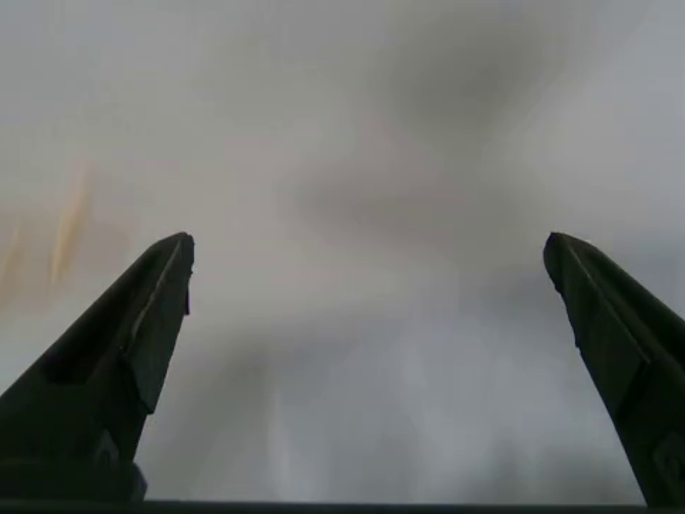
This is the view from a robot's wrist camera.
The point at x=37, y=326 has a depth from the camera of 39.8 cm.
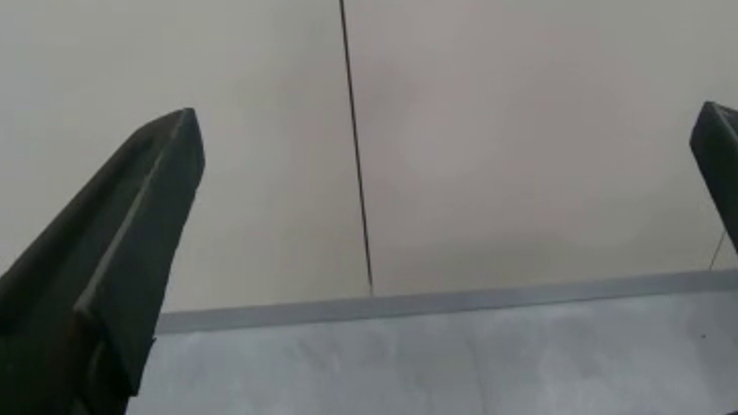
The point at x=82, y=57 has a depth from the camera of 54.9 cm.
